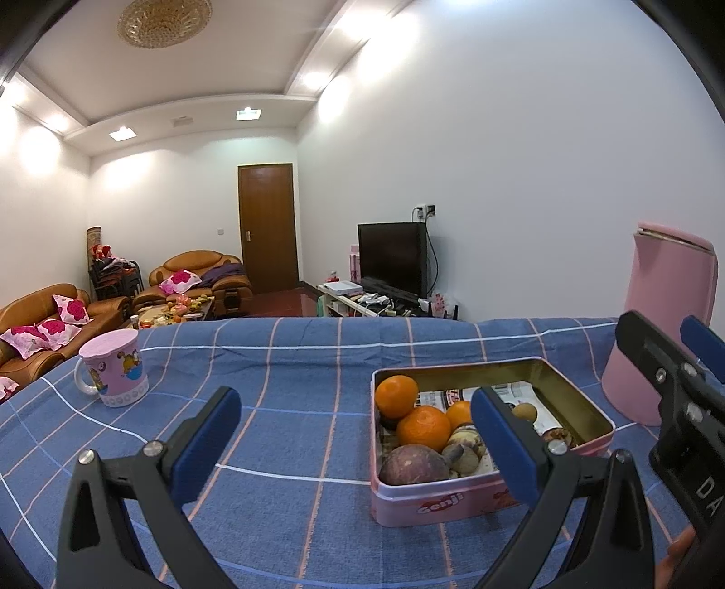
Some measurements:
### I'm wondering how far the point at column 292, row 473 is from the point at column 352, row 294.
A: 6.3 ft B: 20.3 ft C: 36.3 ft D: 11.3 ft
A

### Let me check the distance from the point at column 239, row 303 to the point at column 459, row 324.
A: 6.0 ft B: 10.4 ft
B

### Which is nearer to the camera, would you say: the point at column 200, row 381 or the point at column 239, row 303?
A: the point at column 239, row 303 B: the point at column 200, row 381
B

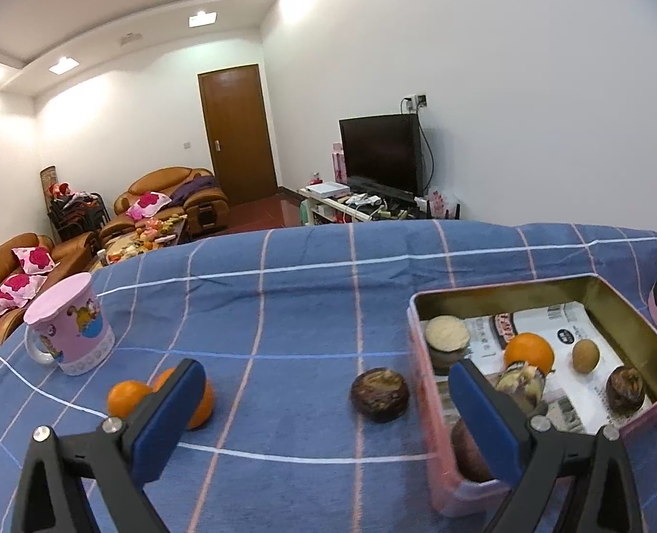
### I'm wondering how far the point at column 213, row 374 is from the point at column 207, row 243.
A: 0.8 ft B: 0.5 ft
B

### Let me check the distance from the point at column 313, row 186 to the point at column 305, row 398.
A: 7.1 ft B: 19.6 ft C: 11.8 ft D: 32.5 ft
A

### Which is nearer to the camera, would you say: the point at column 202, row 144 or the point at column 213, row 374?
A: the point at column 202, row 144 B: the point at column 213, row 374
B

